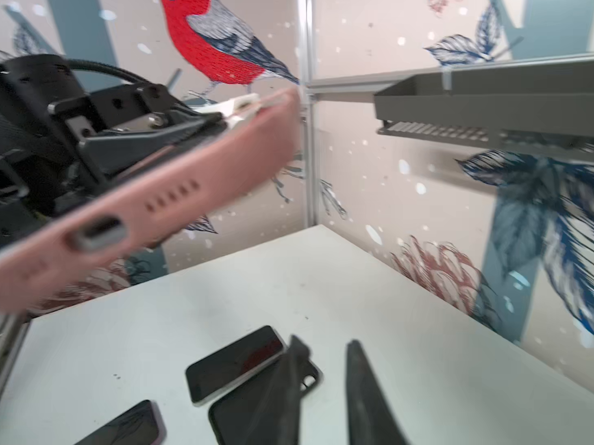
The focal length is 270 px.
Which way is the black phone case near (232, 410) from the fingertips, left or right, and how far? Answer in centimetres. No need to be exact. left: 12cm
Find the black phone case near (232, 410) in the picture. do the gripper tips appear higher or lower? higher
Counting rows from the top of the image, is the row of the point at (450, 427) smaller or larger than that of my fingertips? larger
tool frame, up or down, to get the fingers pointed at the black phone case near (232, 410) down
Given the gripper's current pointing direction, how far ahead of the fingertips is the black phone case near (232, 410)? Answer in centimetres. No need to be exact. 15cm
